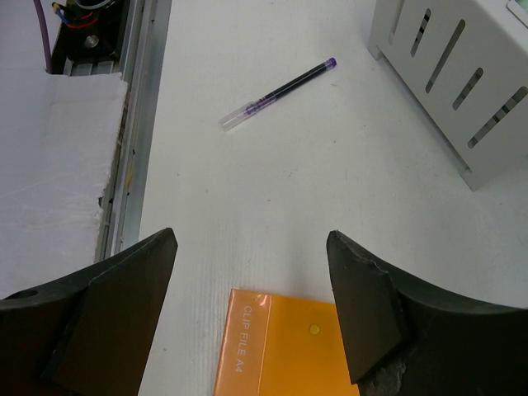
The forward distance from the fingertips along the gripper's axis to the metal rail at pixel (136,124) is 23.4 cm.
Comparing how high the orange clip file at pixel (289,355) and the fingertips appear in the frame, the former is lower.
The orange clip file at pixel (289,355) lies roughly 16.0 cm from the fingertips.
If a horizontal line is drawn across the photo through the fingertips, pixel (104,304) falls below it.
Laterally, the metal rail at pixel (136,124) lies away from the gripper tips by 14.8 cm to the left.
